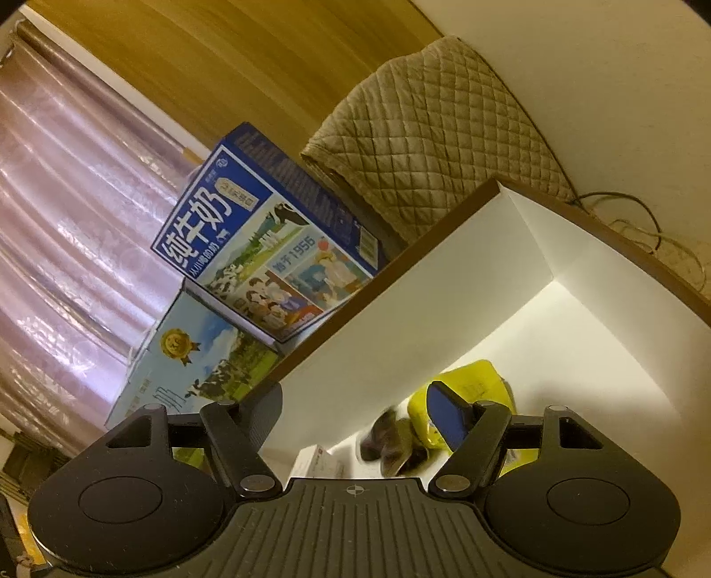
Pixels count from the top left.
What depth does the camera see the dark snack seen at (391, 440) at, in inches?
Approx. 9.4 inches.
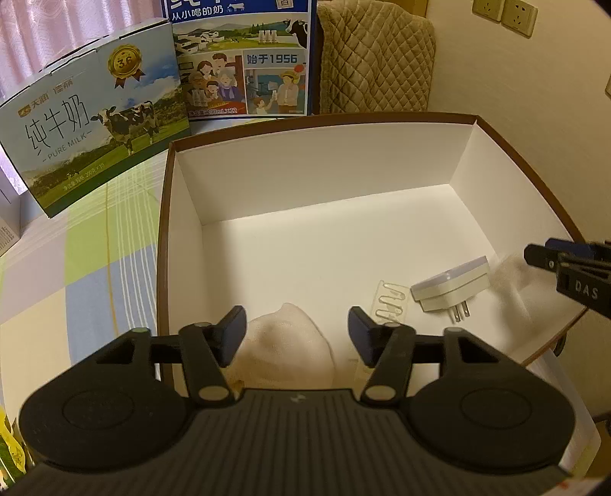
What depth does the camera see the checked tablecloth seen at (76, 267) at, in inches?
Approx. 10.9 inches.
